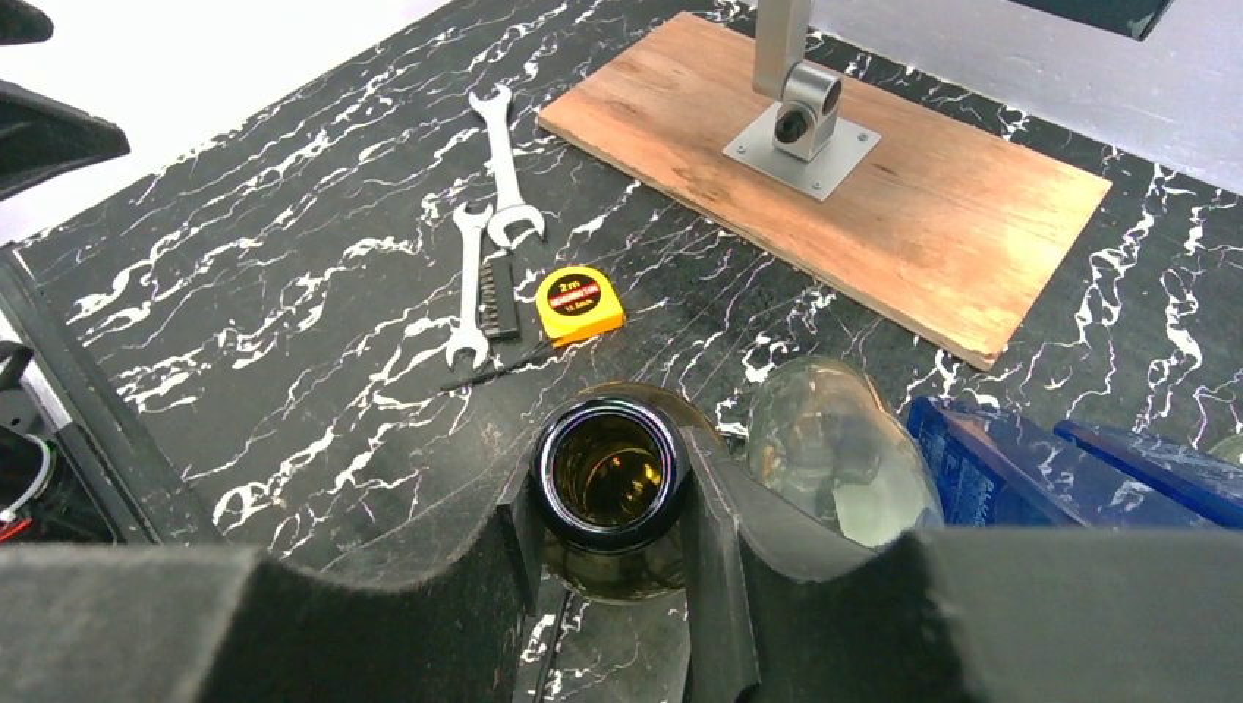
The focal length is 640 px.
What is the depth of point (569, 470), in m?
0.134
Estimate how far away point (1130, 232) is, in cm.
49.2
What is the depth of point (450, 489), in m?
0.411
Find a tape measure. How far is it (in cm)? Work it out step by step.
Position in the image: (576, 299)
Edge pixels: (539, 316), (613, 289)
Span in the image = sqrt((613 - 539)**2 + (316 - 289)**2) = 79 px
Physical span ~ 5.7 cm
Depth = focal length * physical span / span in the image = 640 * 5.7 / 79 = 46.2 cm
